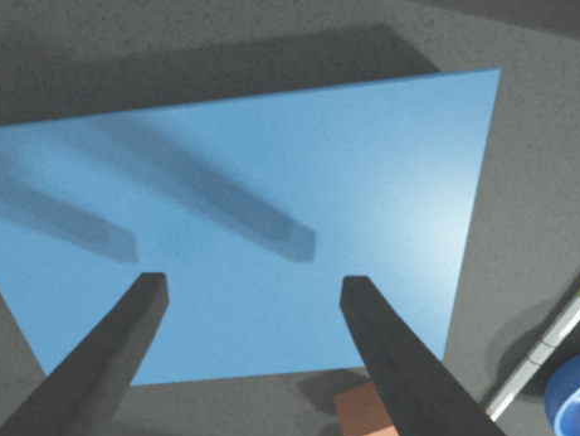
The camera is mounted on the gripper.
**Question:** Tell me the distance from the viewpoint to the cube at (368,426). Roughly is fine. Reply in plain English.
**Answer:** Looking through the camera, the cube at (368,426) is about 19cm away.

**Question:** How much distance separates the camera from the box at (230,218)? Roughly is fine. Reply in plain English.
**Answer:** Along the camera's viewing axis, the box at (230,218) is 12cm out.

**Question:** the depth at the pencil at (547,343)? Roughly is fine. Reply in plain English.
**Answer:** As far as I can tell, the pencil at (547,343) is 21cm from the camera.

**Question:** The spot at pixel (515,73) and the spot at pixel (359,140): which is further from the camera? Reply in plain English.
**Answer:** Depth comparison of the spot at pixel (515,73) and the spot at pixel (359,140): the farther is the spot at pixel (515,73).

**Question:** how far is it the spot at pixel (359,140) to the spot at pixel (68,82)
Roughly is fine. Reply in plain English.
**Answer:** distance from the spot at pixel (359,140) to the spot at pixel (68,82) is roughly 13cm

